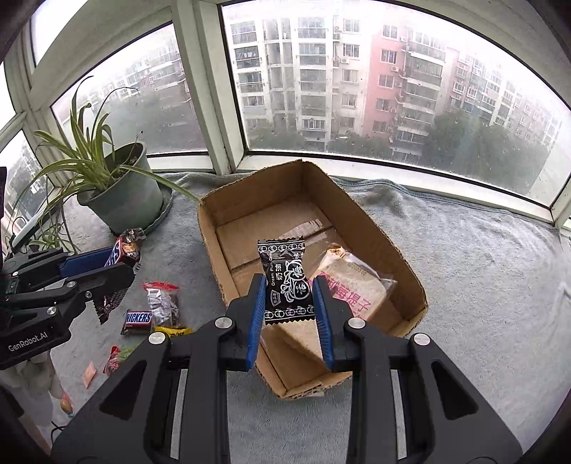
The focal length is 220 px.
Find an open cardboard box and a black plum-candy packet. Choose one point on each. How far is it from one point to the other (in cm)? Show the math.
Open cardboard box: at (389, 246), depth ≈ 21.5 cm
Black plum-candy packet: at (287, 282), depth ≈ 11.9 cm
Offset across the image ≈ 10.9 cm
Depth offset = 21.5 - 11.9 = 9.6 cm
Straight-line distance = sqrt(offset across the image^2 + depth offset^2) = sqrt(10.9^2 + 9.6^2) = 14.5 cm
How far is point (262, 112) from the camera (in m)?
0.334
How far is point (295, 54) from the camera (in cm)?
24.6
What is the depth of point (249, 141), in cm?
38.5
